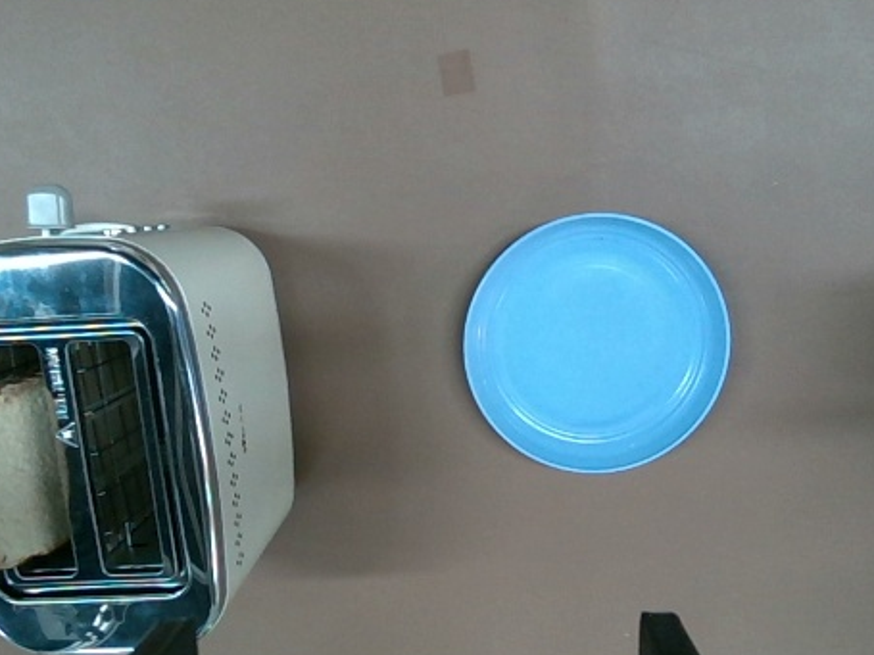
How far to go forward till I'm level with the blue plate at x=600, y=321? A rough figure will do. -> 41 centimeters.
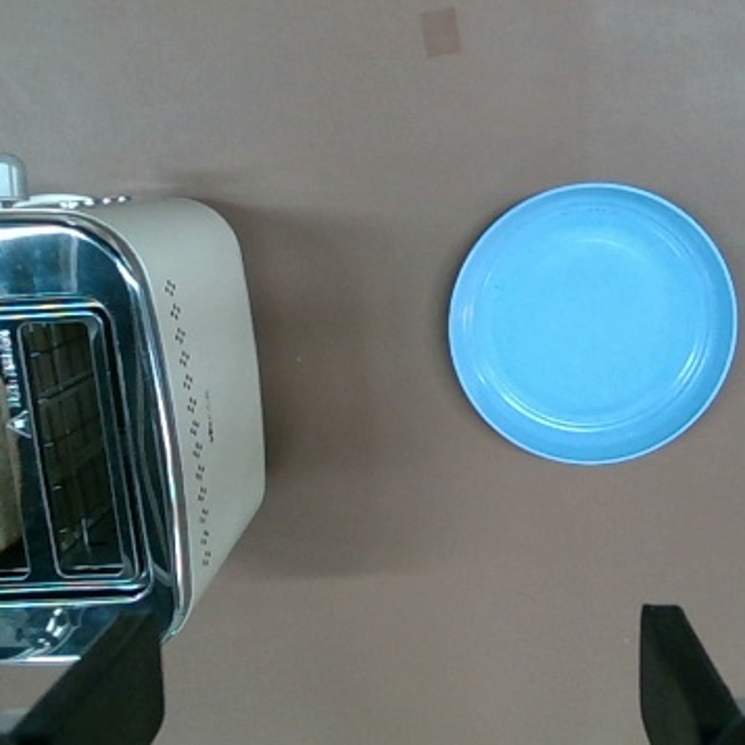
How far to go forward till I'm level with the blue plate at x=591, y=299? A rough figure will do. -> 41 centimeters.
